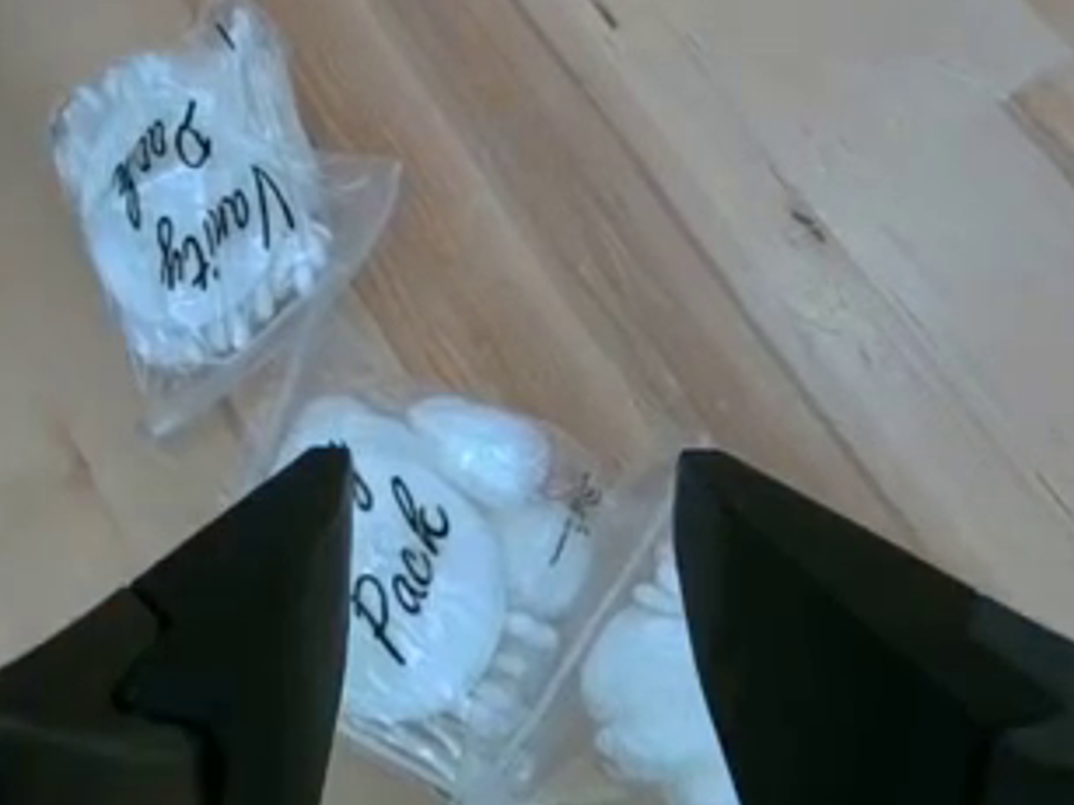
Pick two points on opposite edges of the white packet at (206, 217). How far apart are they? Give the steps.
Actual size ≈ 8.3 cm
Endpoints: (93, 81), (301, 331)
Size in pixels = √((301 - 93)² + (331 - 81)²) = 325 px
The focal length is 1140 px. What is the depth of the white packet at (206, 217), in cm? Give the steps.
Depth = focal length · actual size / size in pixels = 1140 · 8.3 / 325 = 29.1 cm
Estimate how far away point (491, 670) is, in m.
0.246
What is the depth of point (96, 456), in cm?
30.5
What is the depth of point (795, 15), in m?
0.285
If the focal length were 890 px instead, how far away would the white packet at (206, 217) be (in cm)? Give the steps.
Depth = focal length · actual size / size in pixels = 890 · 8.3 / 325 = 22.7 cm
